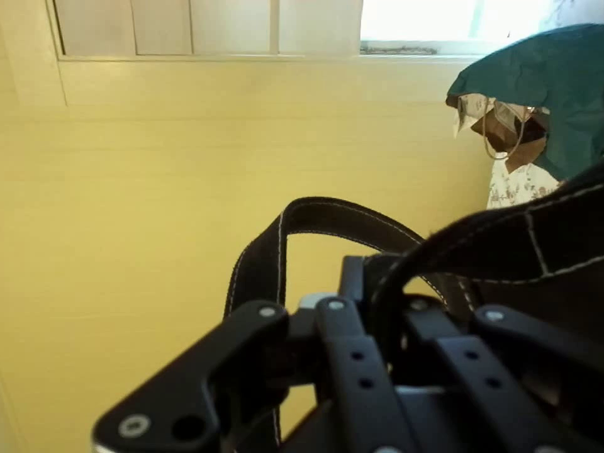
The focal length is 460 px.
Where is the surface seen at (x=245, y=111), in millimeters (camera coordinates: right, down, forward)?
(-156, -318, 1265)

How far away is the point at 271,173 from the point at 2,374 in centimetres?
110.5

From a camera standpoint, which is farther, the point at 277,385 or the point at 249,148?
the point at 249,148

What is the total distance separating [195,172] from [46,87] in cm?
42.2

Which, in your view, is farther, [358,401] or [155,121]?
[155,121]

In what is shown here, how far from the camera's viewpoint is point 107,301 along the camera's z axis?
142.6 centimetres

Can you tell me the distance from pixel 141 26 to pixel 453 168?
3.224 feet

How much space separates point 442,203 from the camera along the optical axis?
1.506 m

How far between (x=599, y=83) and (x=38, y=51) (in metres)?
1.128

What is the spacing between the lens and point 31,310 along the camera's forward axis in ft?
4.539

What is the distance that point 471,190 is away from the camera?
150.4 centimetres

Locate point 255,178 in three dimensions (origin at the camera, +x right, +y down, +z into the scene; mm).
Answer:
(-137, -140, 1355)

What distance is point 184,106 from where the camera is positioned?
1.219m

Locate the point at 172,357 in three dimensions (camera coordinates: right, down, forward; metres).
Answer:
(-0.452, 0.458, 1.585)

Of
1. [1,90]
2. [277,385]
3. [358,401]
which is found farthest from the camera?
[1,90]

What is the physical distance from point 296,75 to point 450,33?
1.629 ft

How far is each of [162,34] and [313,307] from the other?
3.858ft

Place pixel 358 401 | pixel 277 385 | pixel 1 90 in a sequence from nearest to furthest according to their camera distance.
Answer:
pixel 358 401
pixel 277 385
pixel 1 90

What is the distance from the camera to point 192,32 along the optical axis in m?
1.155

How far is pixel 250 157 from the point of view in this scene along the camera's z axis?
4.341ft

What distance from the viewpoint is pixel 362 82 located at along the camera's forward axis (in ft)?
4.322

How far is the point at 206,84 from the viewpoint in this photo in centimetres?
121.0

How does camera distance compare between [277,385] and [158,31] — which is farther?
[158,31]
